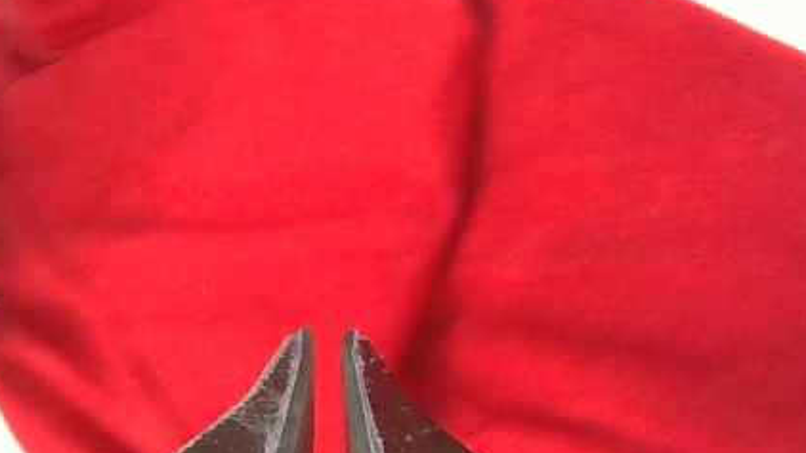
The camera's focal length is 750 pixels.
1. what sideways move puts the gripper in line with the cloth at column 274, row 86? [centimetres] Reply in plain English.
1.6 centimetres to the left or so.
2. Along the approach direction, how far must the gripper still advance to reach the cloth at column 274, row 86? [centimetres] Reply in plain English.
Approximately 10.4 centimetres.
